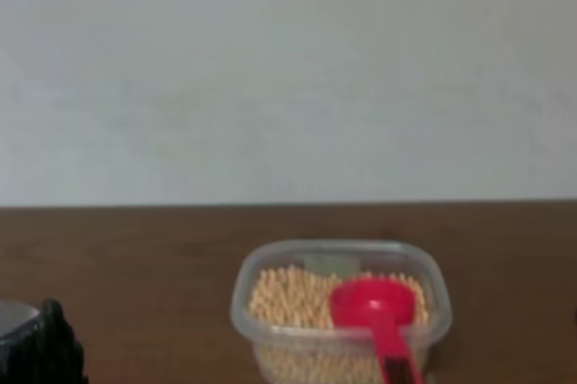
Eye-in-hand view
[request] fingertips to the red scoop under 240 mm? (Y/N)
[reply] N
